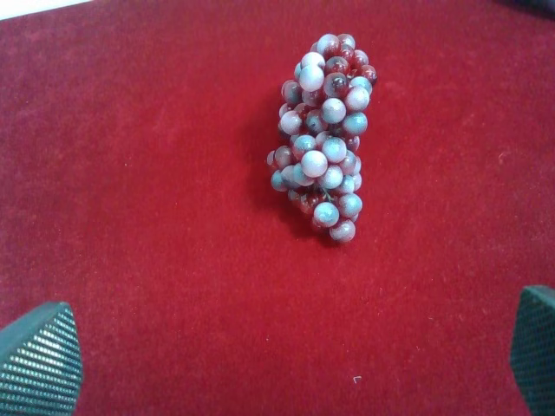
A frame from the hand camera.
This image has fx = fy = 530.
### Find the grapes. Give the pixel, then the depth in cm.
[326, 129], 39.3 cm

